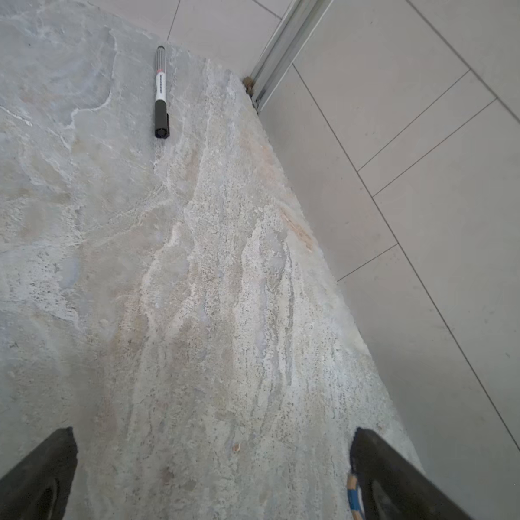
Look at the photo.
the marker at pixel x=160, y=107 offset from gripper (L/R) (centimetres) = left 5.8
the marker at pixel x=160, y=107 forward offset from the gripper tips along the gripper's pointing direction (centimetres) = 25.9
